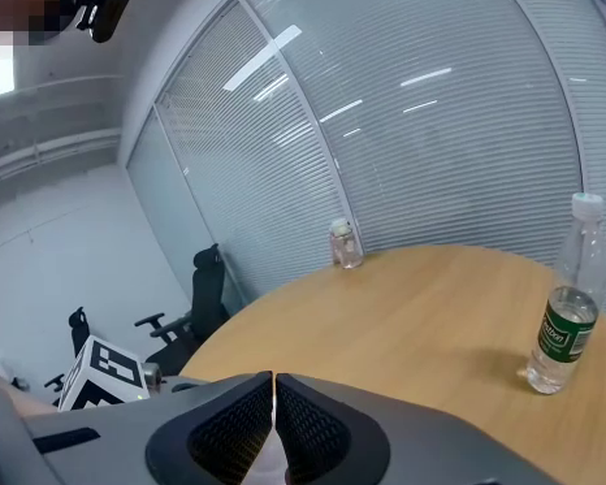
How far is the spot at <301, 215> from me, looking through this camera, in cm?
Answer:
Depth: 105.3 centimetres.
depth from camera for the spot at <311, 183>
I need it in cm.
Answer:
Estimated at 96.9 centimetres.
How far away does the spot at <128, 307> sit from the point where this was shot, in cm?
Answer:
That's 156.2 centimetres.
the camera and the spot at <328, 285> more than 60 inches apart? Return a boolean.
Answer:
False
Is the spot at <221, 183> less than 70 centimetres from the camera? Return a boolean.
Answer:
False
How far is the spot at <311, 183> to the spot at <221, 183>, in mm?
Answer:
629 millimetres
